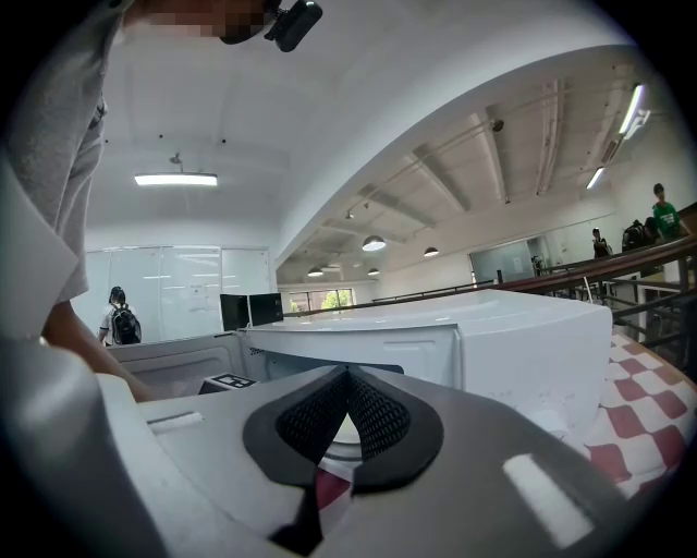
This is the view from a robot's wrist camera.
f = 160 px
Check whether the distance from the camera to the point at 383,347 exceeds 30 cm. No
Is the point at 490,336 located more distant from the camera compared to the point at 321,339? No
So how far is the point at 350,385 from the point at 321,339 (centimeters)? 7.4
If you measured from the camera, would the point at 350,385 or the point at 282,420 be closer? point at 282,420
